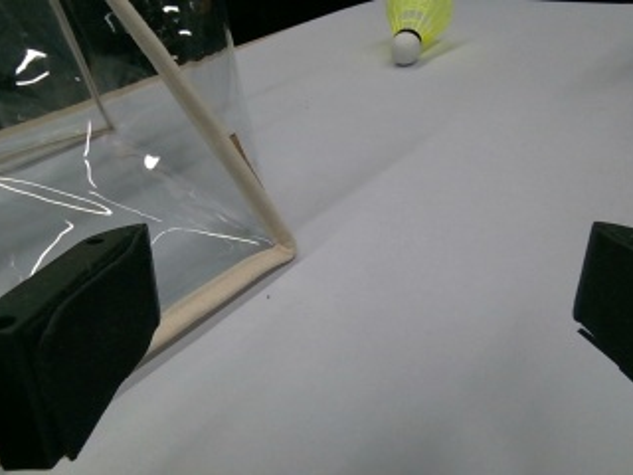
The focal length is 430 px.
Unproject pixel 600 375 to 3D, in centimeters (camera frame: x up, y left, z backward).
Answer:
(-4.5, -9.3, -13.6)

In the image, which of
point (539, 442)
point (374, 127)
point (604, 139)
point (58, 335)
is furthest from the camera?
point (374, 127)

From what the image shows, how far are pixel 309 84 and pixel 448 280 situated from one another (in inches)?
10.43

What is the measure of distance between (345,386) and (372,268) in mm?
59

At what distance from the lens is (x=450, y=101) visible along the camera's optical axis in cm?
31.7

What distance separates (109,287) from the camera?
0.247 feet

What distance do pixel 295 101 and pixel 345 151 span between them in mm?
102

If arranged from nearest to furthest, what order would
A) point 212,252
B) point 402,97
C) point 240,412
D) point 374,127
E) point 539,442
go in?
point 539,442, point 240,412, point 212,252, point 374,127, point 402,97

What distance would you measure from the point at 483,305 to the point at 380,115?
190 millimetres

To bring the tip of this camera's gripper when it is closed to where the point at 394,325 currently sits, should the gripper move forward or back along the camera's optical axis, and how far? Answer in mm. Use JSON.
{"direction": "forward", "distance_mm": 52}

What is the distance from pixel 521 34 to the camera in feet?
1.373

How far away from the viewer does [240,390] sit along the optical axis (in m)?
0.151

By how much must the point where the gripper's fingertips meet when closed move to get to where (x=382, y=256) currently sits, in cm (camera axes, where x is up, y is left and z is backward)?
(-0.7, -1.5, -8.4)

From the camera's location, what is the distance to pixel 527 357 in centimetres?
14.5

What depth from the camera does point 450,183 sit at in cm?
23.4

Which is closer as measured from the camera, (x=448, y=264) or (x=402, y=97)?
(x=448, y=264)

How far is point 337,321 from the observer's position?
0.555 ft

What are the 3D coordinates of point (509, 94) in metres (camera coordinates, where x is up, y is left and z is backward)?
(0.108, -0.145, -0.314)

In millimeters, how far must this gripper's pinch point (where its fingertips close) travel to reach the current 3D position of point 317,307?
72

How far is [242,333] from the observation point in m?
0.171

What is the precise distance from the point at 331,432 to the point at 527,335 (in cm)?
7.8

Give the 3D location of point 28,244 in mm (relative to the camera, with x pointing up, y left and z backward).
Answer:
(-4, 158, -242)

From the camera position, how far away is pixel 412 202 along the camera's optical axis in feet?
0.737

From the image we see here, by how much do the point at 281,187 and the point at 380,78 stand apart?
180 mm

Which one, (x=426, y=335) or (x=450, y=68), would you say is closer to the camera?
(x=426, y=335)

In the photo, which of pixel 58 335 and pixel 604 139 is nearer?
pixel 58 335

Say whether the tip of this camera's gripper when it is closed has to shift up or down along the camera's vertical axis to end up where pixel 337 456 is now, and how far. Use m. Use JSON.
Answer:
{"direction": "down", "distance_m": 0.064}
